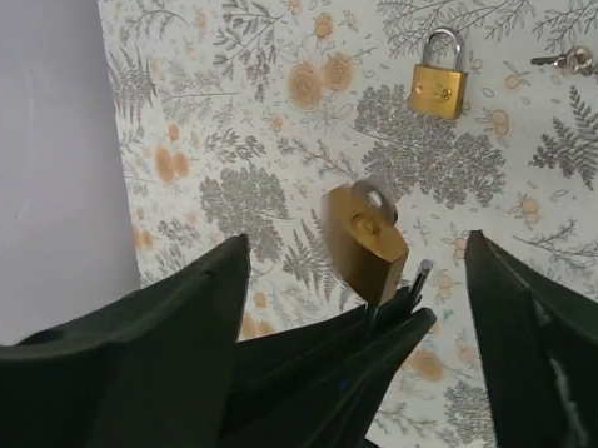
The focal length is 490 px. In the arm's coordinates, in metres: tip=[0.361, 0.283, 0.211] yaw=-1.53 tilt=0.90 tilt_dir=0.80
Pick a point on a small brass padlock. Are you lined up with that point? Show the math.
Small brass padlock: at (367, 247)
Spot straight below the gripper: (358, 247)
Offset right in the picture ≈ 0.007 m
Offset up in the picture ≈ 0.004 m
Picture right, in the arm's axes = (cos(yaw), sin(yaw)) = (cos(-1.53), sin(-1.53)) = (0.041, -0.999)
Picture up, in the arm's axes = (-sin(yaw), cos(yaw)) = (0.999, 0.041)
Move = offset right × picture right + offset up × picture up = 0.007 × (0.041, -0.999) + 0.004 × (0.999, 0.041) = (0.004, -0.007) m
New position = tip + move = (0.361, 0.283) + (0.004, -0.007) = (0.365, 0.276) m
Length of the move = √(0.004² + (-0.007)²) = 0.008 m
Lined up (within 0.02 m)? 0.008 < 0.02, so yes
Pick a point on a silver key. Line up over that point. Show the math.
Silver key: at (578, 60)
Spot straight below the gripper: (358, 247)
Offset right in the picture ≈ -0.004 m
Offset up in the picture ≈ 0.052 m
Picture right, in the arm's axes = (cos(yaw), sin(yaw)) = (cos(-1.53), sin(-1.53)) = (0.041, -0.999)
Picture up, in the arm's axes = (-sin(yaw), cos(yaw)) = (0.999, 0.041)
Move = offset right × picture right + offset up × picture up = -0.004 × (0.041, -0.999) + 0.052 × (0.999, 0.041) = (0.052, 0.006) m
New position = tip + move = (0.361, 0.283) + (0.052, 0.006) = (0.413, 0.289) m
Length of the move = √(0.052² + 0.006²) = 0.052 m
Lined up before the move (within 0.02 m)? 0.052 ≥ 0.02, so no
